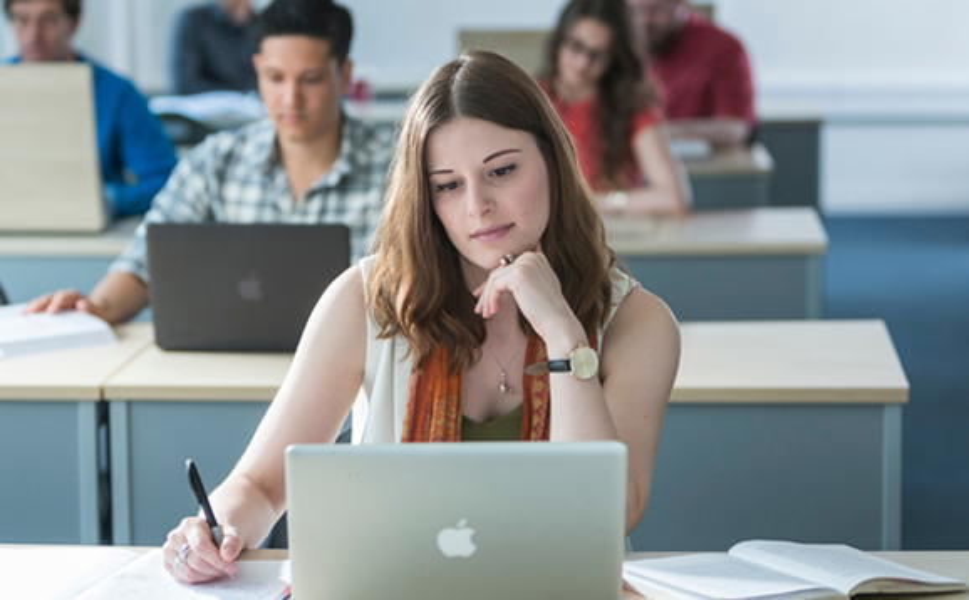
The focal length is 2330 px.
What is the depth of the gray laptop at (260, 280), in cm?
329.3
